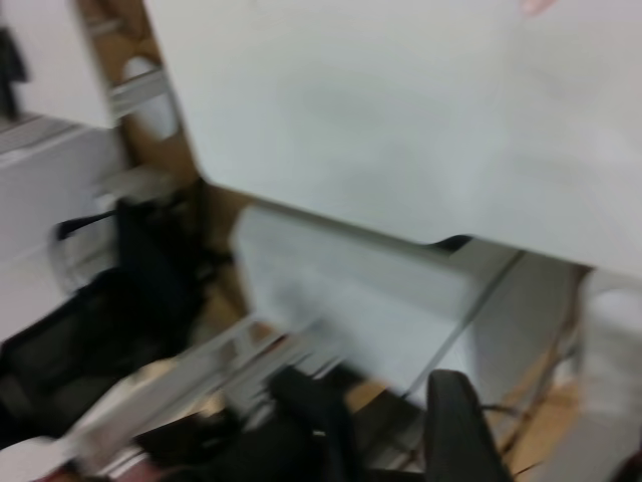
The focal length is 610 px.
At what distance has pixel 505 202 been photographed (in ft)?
1.64

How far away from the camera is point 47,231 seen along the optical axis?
286.1 cm

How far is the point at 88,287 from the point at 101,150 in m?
0.75

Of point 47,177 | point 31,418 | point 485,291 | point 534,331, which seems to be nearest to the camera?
point 485,291

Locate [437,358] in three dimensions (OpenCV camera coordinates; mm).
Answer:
(165, 152, 827)

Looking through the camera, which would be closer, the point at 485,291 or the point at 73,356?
the point at 485,291

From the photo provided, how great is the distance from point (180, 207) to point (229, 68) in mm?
1975

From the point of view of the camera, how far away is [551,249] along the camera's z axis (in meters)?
0.49

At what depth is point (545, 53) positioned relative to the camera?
416 mm

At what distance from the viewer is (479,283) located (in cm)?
74.6

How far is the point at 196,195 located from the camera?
2502 millimetres

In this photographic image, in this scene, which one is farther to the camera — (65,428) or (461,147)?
(65,428)

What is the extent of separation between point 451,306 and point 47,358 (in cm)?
210.6

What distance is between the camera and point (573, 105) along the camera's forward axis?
420 millimetres

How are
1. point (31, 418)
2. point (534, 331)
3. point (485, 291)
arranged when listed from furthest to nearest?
point (31, 418) > point (534, 331) > point (485, 291)

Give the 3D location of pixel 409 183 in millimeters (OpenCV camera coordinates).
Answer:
(87, -59, 566)

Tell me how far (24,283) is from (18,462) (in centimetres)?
80.6

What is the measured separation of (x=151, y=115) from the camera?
2.44 metres

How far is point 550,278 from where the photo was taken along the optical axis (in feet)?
3.00

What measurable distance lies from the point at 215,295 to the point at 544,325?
204.3 cm

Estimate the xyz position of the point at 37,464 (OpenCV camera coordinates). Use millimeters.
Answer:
(-1190, 933, 2634)

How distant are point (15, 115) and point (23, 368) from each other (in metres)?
1.23

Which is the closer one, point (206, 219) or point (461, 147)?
point (461, 147)
